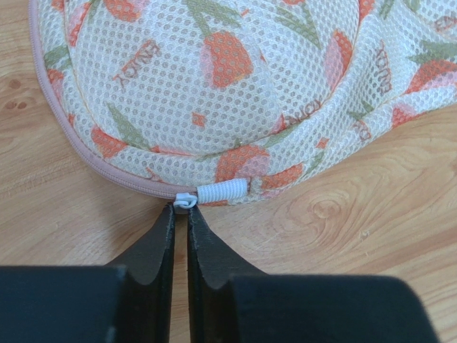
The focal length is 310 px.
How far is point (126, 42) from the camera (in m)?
0.134
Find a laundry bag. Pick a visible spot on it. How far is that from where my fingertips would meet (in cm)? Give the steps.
Where the fingertips would meet: at (181, 214), depth ≈ 14.9 cm
Laundry bag: at (217, 95), depth ≈ 13.2 cm
Ahead = object depth − fingertip depth = 13.2 − 14.9 = -1.7 cm
Right of the fingertips ≈ 1.6 cm
Down from the fingertips ≈ -5.3 cm
Distance = √(ahead² + right² + down²) = √((-1.7)² + 1.6² + (-5.3)²) = 5.8 cm
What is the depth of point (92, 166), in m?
0.146
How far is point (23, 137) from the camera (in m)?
0.150
